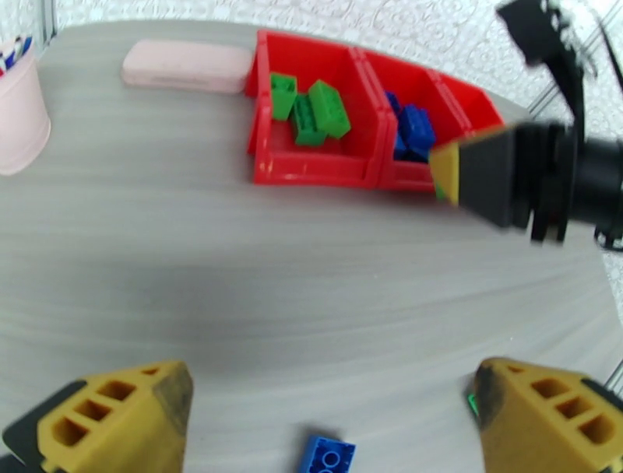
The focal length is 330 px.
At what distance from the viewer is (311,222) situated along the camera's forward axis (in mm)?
305

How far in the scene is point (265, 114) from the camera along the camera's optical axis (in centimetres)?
25.1

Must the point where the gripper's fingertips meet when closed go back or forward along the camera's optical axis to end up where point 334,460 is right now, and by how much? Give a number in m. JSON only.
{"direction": "forward", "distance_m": 0.099}

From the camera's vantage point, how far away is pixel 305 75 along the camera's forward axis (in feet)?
1.215

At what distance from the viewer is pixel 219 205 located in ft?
0.917

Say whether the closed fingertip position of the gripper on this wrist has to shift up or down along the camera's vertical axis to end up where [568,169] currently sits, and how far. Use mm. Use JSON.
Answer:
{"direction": "up", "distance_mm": 76}

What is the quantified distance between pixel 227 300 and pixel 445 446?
0.242 meters

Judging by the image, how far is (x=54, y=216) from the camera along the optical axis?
8.28 inches

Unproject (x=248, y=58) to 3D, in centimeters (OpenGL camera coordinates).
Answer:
(-9.4, 20.4, -34.6)

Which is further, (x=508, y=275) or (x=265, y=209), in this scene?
(x=508, y=275)

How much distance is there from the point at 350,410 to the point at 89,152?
34.1cm

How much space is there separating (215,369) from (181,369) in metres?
0.146

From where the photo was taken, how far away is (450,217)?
14.84 inches

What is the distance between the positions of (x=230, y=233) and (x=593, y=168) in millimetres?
271

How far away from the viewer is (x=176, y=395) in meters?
0.080

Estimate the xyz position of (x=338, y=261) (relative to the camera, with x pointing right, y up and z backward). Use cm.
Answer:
(1.1, -3.1, -29.5)

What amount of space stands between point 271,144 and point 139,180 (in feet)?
0.464

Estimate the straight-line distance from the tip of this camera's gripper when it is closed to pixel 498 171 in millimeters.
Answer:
141

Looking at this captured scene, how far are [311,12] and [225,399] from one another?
57.2 cm

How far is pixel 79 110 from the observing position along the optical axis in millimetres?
267

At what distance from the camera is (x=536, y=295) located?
374 mm

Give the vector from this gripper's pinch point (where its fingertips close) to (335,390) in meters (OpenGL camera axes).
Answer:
(0.005, -0.082, -0.146)

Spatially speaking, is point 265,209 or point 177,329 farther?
point 265,209

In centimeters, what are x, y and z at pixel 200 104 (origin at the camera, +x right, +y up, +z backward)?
(-14.2, 13.9, -32.9)

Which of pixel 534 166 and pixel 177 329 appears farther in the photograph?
pixel 177 329

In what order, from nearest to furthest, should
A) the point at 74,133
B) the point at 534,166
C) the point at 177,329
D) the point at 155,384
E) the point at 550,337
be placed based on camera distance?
the point at 155,384 < the point at 534,166 < the point at 177,329 < the point at 74,133 < the point at 550,337

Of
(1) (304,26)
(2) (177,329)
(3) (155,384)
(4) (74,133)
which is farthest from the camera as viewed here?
(1) (304,26)
